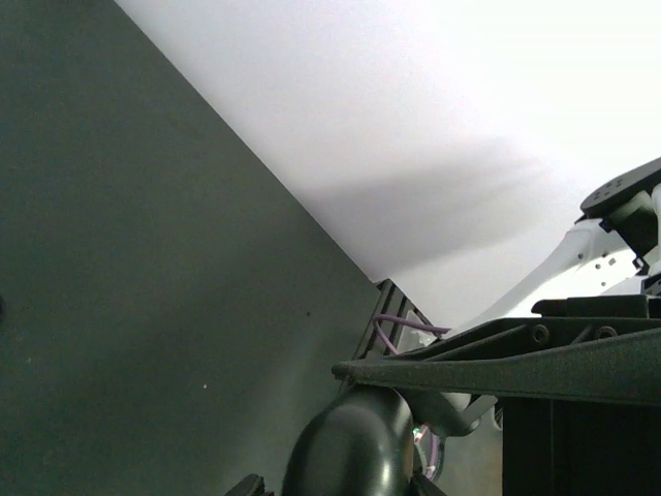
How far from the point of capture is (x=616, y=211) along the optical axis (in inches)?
16.64

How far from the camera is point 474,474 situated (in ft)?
1.990

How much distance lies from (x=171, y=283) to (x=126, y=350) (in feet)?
0.294

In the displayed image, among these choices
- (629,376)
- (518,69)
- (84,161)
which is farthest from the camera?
(518,69)

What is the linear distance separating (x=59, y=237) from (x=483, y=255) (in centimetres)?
58.4

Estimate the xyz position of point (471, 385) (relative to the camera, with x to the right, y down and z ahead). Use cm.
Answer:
(3.7, 3.6, 11.7)

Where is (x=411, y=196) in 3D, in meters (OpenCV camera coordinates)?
(0.129, -0.081, 0.715)

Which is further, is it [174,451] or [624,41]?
[624,41]

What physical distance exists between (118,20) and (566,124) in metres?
0.660

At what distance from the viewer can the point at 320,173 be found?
2.439 ft

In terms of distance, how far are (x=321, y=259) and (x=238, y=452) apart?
1.083 ft

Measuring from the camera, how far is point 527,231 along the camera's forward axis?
68.4cm

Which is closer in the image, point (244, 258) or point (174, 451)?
point (174, 451)

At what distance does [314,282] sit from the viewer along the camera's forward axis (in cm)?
61.5

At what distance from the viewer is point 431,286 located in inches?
30.07

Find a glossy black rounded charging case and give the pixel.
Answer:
[350, 439]

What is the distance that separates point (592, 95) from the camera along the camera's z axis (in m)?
0.594

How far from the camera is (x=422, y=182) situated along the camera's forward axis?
0.702m
